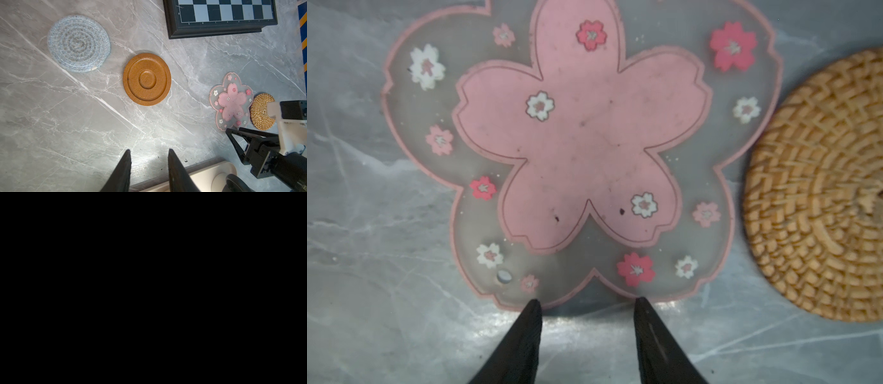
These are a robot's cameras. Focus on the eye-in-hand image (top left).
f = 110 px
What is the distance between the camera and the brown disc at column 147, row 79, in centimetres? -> 24.4 cm.
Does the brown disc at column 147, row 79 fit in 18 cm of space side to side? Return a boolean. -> True
